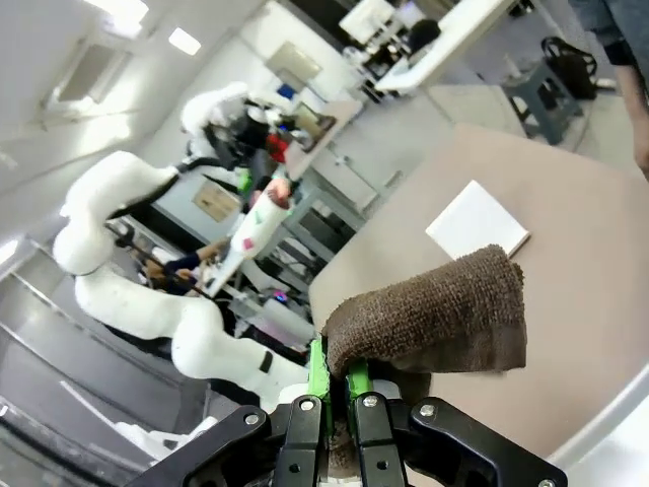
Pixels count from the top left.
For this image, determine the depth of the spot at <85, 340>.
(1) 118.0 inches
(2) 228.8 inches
(1) 118.0 inches
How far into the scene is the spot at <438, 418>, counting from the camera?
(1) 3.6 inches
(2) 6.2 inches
(1) 3.6 inches
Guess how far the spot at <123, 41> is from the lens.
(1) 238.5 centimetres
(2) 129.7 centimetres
(1) 238.5 centimetres
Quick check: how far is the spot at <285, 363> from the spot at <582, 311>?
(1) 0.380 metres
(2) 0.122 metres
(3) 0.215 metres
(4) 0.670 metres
(4) 0.670 metres
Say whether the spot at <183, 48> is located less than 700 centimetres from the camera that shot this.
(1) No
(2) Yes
(2) Yes
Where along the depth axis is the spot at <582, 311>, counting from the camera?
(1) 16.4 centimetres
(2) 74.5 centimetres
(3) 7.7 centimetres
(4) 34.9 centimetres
(4) 34.9 centimetres
